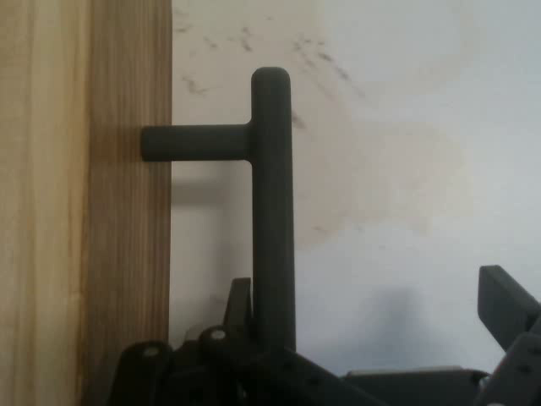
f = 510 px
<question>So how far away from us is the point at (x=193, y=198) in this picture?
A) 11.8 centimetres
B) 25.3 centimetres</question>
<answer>B</answer>
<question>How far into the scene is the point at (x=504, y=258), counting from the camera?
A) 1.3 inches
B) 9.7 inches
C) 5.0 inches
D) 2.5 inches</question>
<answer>B</answer>
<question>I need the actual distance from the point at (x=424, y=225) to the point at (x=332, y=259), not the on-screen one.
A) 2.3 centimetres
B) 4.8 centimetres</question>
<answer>B</answer>
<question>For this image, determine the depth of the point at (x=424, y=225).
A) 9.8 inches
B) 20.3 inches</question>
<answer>A</answer>
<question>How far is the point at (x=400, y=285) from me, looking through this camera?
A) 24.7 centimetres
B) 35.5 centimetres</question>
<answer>A</answer>
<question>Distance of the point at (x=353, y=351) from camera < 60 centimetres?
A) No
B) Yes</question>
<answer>B</answer>
